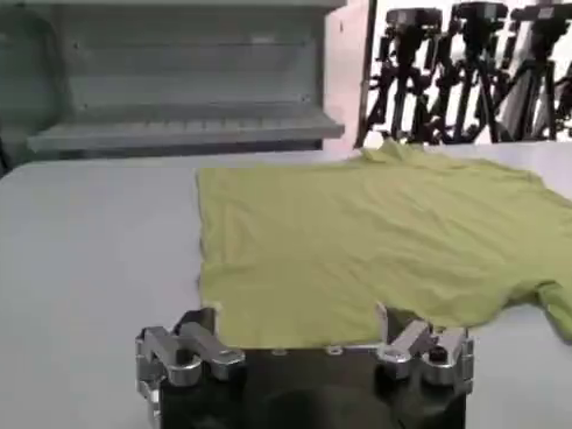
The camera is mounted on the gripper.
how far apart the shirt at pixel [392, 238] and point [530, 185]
Approximately 30.0 cm.
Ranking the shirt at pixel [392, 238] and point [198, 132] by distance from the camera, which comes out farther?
Point [198, 132].
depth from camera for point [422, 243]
Approximately 42.8 cm.
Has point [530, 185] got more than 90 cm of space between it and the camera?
No.
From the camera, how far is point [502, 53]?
Approximately 154.6 cm.
